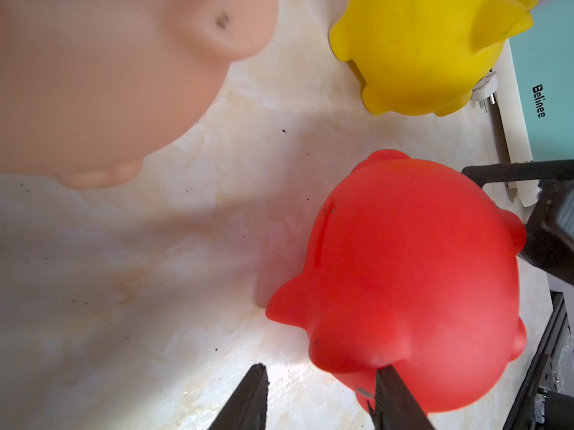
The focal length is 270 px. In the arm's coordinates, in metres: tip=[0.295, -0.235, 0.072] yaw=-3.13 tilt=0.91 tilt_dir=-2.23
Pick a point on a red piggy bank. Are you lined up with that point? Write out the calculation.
Red piggy bank: at (404, 293)
Where the gripper would land if lowered vertically: (318, 378)
Offset right in the picture ≈ 0.020 m
Offset up in the picture ≈ 0.028 m
Picture right, in the arm's axes = (cos(yaw), sin(yaw)) = (cos(-3.13), sin(-3.13)) = (-1.000, -0.012)
Picture up, in the arm's axes = (-sin(yaw), cos(yaw)) = (0.012, -1.000)
Move = offset right * picture right + offset up * picture up = 0.020 * (-1.000, -0.012) + 0.028 * (0.012, -1.000) = (-0.020, -0.028) m
Target = tip + move = (0.295, -0.235) + (-0.020, -0.028) = (0.275, -0.263) m
Distance to move = sqrt((-0.020)^2 + (-0.028)^2) = 0.034 m
Lined up (within 0.02 m)? 0.034 >= 0.02, so no
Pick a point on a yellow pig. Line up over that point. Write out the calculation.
Yellow pig: at (422, 48)
Where the gripper would land if lowered vertically: (318, 378)
Offset right in the picture ≈ 0.078 m
Offset up in the picture ≈ 0.168 m
Picture right, in the arm's axes = (cos(yaw), sin(yaw)) = (cos(-3.13), sin(-3.13)) = (-1.000, -0.012)
Picture up, in the arm's axes = (-sin(yaw), cos(yaw)) = (0.012, -1.000)
Move = offset right * picture right + offset up * picture up = 0.078 * (-1.000, -0.012) + 0.168 * (0.012, -1.000) = (-0.076, -0.169) m
Target = tip + move = (0.295, -0.235) + (-0.076, -0.169) = (0.219, -0.404) m
Distance to move = sqrt((-0.076)^2 + (-0.169)^2) = 0.185 m
Lined up already (within 0.02 m)? 0.185 >= 0.02, so no
